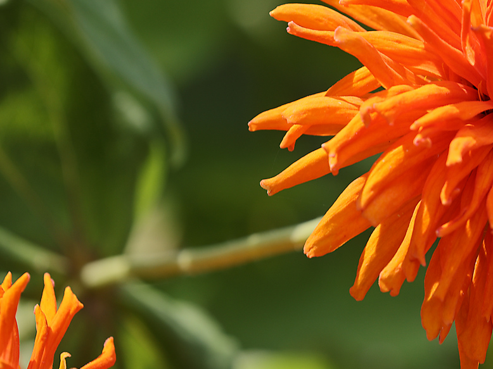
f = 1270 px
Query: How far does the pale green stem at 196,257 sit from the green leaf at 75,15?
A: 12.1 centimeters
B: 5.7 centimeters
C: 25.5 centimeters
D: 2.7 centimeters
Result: B: 5.7 centimeters
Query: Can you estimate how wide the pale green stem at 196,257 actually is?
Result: 0.5 centimeters
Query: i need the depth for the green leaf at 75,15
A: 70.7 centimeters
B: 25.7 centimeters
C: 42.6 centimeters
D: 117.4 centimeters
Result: B: 25.7 centimeters
